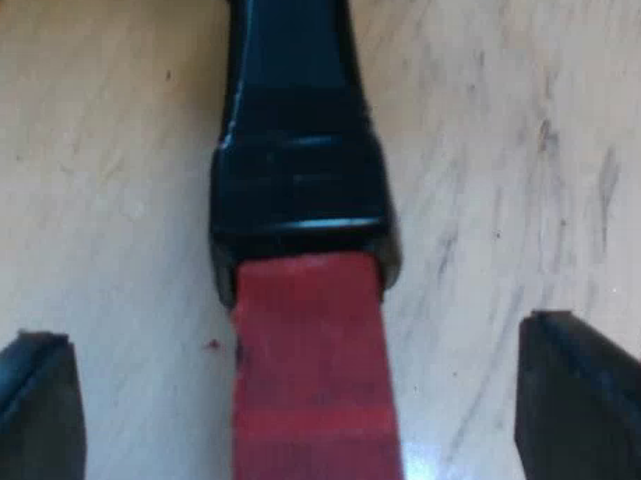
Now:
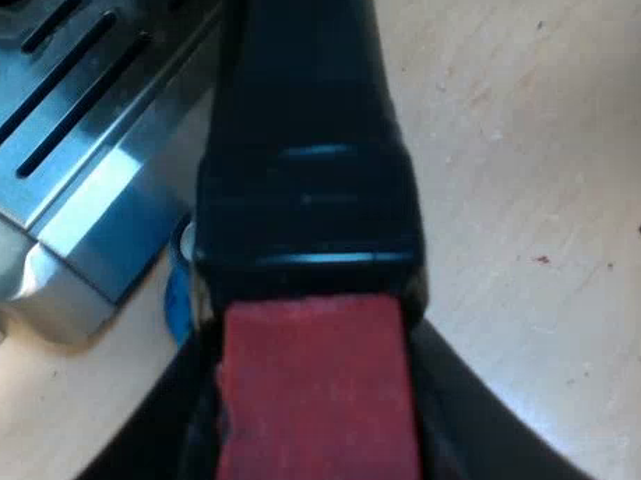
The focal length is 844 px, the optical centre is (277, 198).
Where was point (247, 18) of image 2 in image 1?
moved
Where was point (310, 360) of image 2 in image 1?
moved
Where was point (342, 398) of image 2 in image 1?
moved
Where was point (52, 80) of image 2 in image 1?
out of view
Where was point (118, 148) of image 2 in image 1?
out of view
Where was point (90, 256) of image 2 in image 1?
out of view
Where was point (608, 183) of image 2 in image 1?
hidden
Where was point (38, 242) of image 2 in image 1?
out of view
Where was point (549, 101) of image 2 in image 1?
[191, 157]
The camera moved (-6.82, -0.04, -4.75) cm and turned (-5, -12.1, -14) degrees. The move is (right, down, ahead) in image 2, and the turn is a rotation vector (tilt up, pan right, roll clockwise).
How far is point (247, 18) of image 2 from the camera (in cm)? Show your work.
Same point in image 1: it moved, so can't triangulate
Estimated depth ≈ 11.2 cm
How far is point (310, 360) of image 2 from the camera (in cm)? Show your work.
Same point in image 1: it moved, so can't triangulate
Estimated depth ≈ 8.8 cm
